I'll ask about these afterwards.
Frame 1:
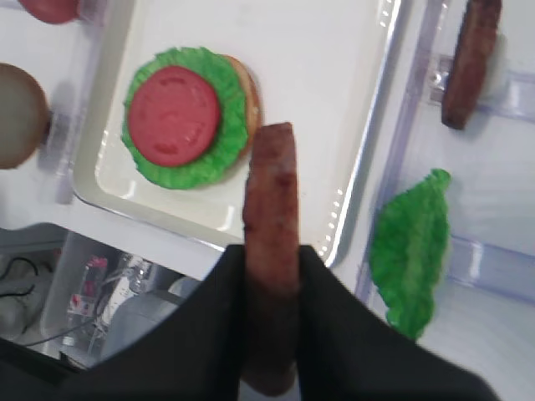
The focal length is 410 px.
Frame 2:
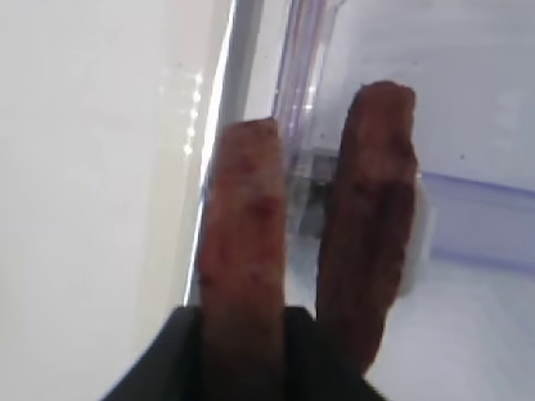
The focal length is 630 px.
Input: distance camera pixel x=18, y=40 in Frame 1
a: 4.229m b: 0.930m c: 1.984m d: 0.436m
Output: d
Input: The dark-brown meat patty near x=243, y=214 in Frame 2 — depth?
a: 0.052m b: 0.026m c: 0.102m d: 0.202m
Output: c
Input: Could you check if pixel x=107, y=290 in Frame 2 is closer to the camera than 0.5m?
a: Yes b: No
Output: a
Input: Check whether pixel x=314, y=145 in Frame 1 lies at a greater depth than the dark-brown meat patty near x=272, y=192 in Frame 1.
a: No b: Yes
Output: b
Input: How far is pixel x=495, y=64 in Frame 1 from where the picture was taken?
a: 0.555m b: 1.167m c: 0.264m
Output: c
